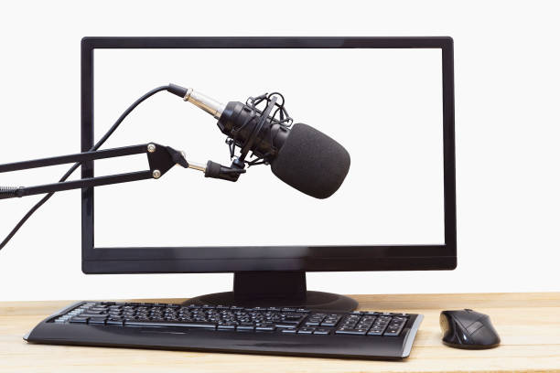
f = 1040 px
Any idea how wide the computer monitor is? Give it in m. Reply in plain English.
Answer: Something like 0.50 m.
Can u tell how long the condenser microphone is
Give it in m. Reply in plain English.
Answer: It measures roughly 0.24 m.
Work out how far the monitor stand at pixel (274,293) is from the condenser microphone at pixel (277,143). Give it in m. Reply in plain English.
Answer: 0.25 m
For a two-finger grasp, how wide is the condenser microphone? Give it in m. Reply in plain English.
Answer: Looks like 0.06 m.
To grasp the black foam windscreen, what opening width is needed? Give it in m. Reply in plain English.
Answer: My estimate is 0.07 m.
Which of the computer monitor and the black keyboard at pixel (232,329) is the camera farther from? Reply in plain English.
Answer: My answer is the computer monitor.
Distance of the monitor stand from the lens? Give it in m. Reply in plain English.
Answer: Its depth is about 1.43 m.
